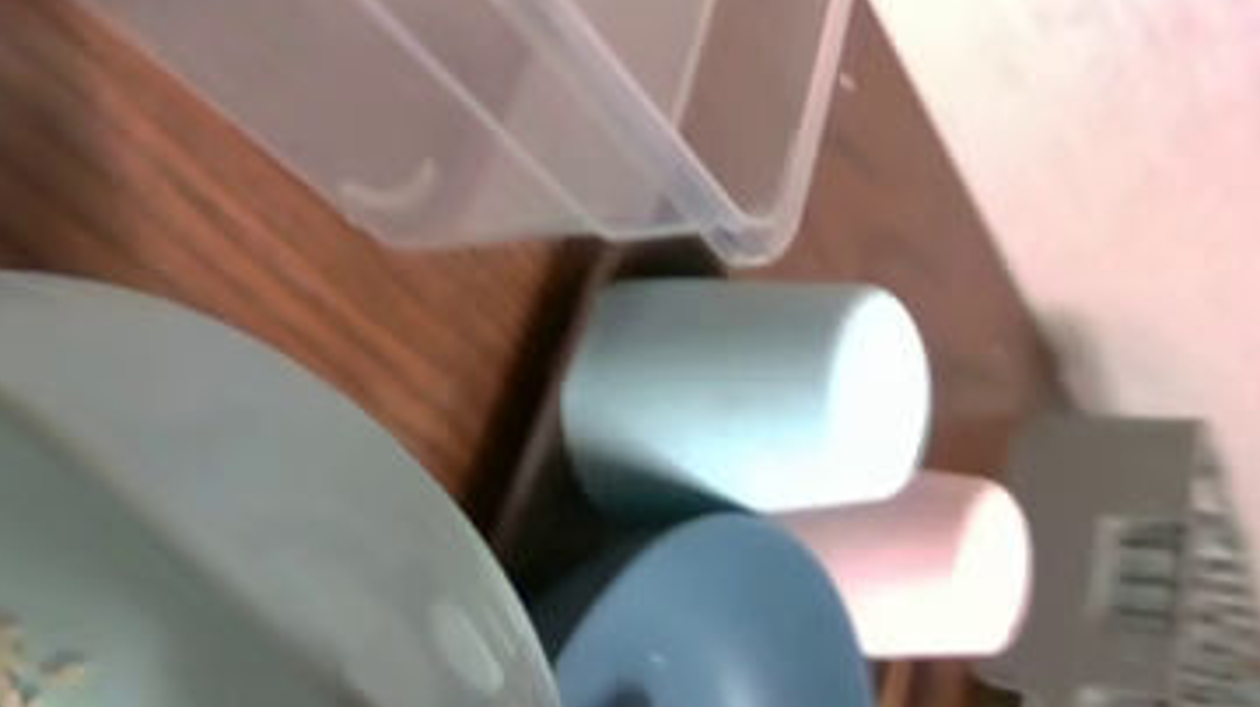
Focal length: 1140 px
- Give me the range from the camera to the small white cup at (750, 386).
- The camera is 29.6 cm from the small white cup at (750, 386).
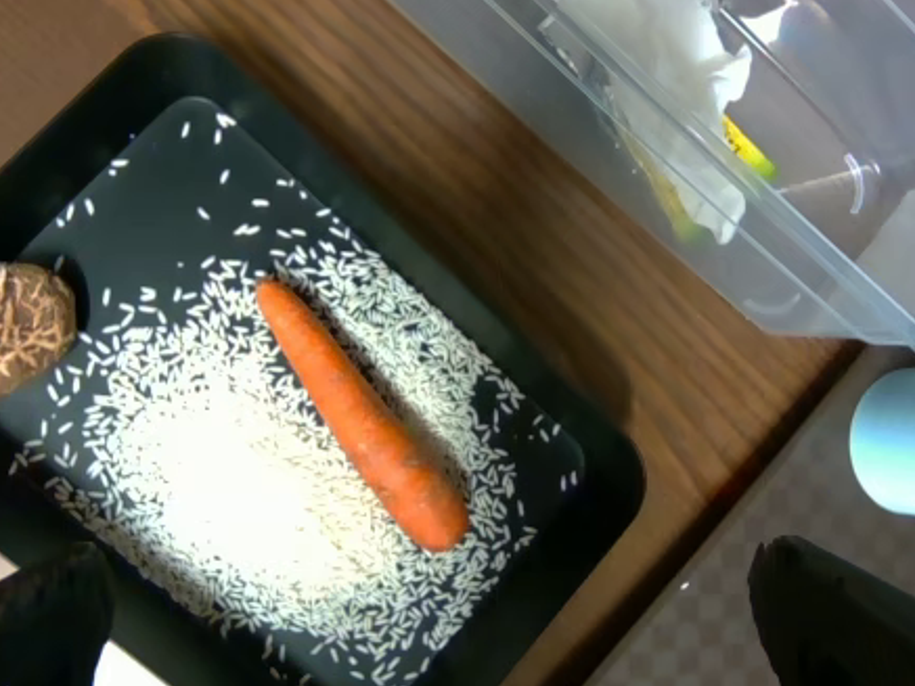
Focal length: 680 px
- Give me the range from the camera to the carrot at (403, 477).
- The camera is 27.7 cm from the carrot at (403, 477).
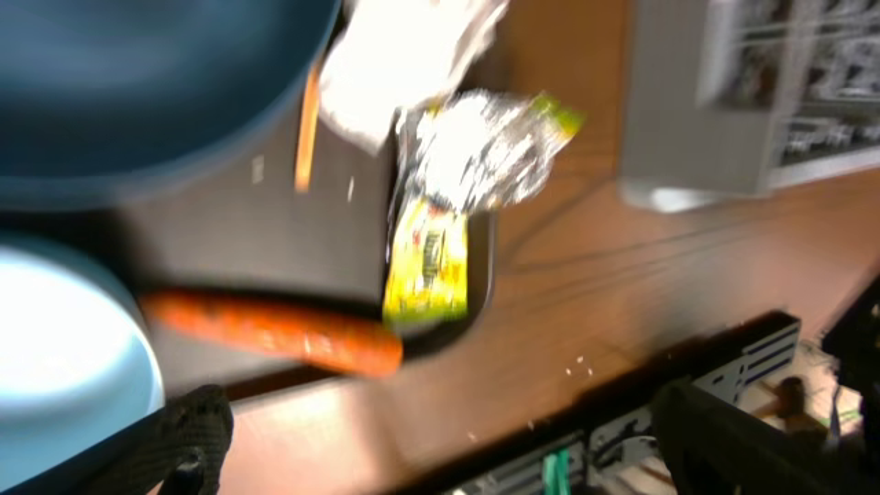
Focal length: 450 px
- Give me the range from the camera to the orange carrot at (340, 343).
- The camera is 23.4 cm from the orange carrot at (340, 343).
